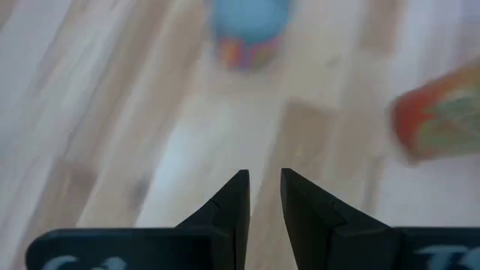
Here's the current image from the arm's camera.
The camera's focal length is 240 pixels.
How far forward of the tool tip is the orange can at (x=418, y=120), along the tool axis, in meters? Looks like 0.094 m.
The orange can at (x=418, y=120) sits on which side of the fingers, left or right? Should be right.
